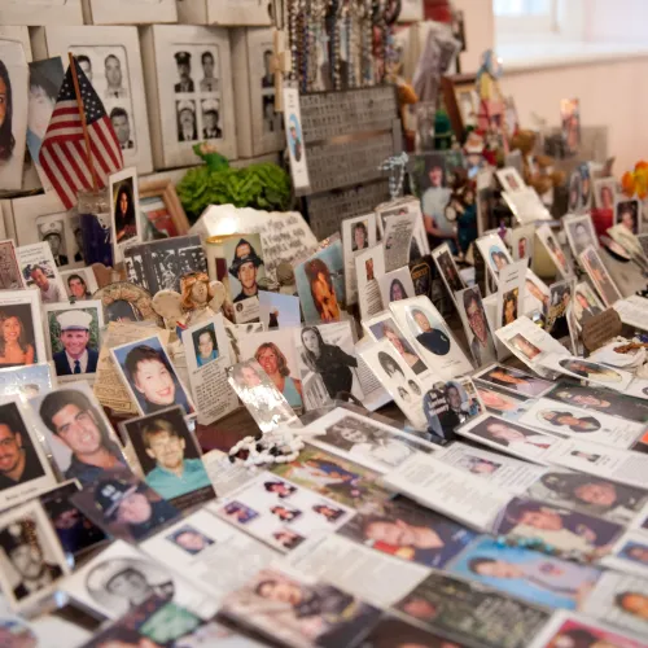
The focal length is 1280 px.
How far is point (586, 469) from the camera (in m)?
1.28
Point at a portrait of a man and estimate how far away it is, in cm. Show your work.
Location: (81, 434)
Endpoints: (55, 392), (103, 473)
Size in the image = √((103 − 55)² + (473 − 392)²) = 94 px
True size ≈ 9.1 cm
Distance from the camera = focal length × true size ÷ size in the image = 1280 × 9.1 ÷ 94 = 123.9 cm
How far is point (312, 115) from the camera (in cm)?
187.9
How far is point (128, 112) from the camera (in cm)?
169.2
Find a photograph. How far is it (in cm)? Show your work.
Location: (526, 574)
Endpoints: (458, 557), (591, 589)
Size in the image = √((591 − 458)² + (589 − 557)²) = 137 px
True size ≈ 12.0 cm
Distance from the camera = focal length × true size ÷ size in the image = 1280 × 12.0 ÷ 137 = 112.1 cm
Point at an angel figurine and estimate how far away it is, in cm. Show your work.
Location: (189, 301)
Endpoints: (158, 314), (224, 287)
Size in the image = √((224 − 158)² + (314 − 287)²) = 71 px
True size ≈ 8.1 cm
Distance from the camera = focal length × true size ÷ size in the image = 1280 × 8.1 ÷ 71 = 146.0 cm
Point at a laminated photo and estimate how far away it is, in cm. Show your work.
Location: (131, 583)
Endpoints: (66, 578), (209, 595)
Size in the image = √((209 − 66)² + (595 − 578)²) = 144 px
True size ≈ 12.4 cm
Distance from the camera = focal length × true size ÷ size in the image = 1280 × 12.4 ÷ 144 = 110.2 cm
